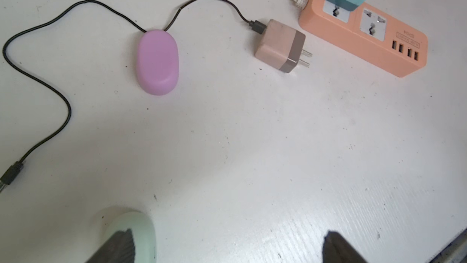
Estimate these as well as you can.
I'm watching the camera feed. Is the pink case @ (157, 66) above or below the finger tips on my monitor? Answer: Above.
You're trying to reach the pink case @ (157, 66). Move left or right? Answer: Left.
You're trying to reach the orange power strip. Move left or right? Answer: Right.
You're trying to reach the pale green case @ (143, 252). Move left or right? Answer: Left.
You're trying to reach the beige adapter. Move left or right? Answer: Right.
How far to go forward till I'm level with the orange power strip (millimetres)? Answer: 230mm.
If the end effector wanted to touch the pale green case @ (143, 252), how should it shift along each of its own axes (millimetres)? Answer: 72mm left, 118mm down, 76mm forward.
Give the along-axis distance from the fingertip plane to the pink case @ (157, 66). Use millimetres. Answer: 162mm.
